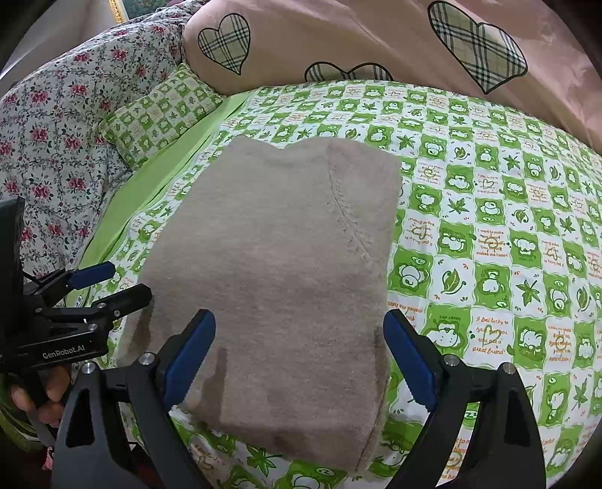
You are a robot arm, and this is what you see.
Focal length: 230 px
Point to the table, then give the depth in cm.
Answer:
not found
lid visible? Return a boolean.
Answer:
false
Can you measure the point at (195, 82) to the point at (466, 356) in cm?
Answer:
82 cm
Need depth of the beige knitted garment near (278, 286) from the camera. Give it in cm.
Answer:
15 cm
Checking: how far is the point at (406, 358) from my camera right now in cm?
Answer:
8 cm
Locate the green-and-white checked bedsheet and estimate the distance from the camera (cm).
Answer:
(489, 241), 17 cm
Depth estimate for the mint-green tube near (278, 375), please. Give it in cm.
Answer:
not visible
